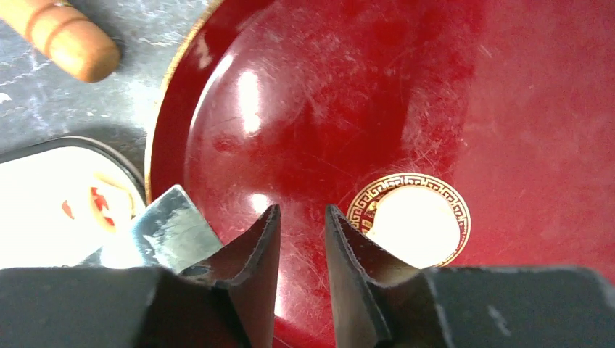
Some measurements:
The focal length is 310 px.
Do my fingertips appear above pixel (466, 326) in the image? Yes.
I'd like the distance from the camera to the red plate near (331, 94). 16.1 cm.
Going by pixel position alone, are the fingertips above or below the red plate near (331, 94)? Below.
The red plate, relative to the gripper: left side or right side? Right.
